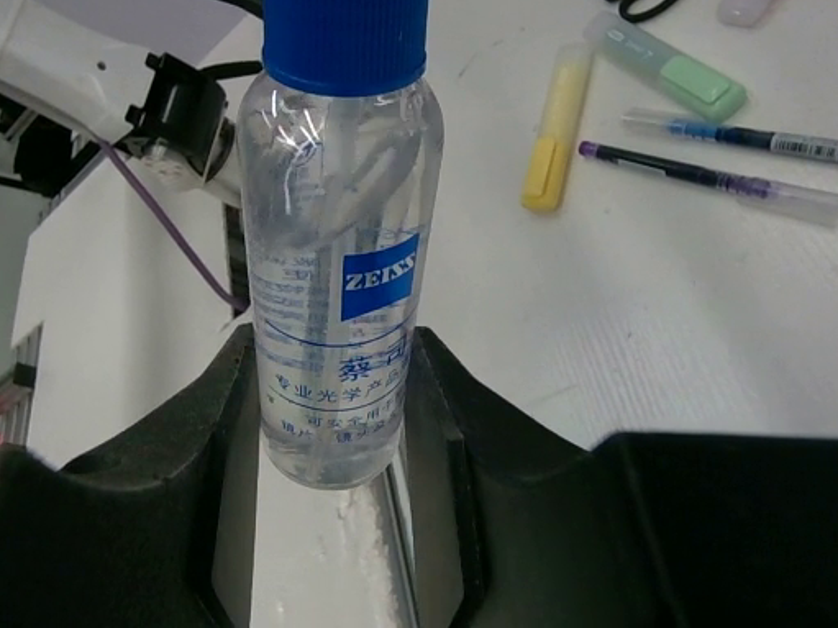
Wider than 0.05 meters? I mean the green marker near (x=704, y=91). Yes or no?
No

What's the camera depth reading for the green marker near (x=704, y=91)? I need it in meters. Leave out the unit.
0.347

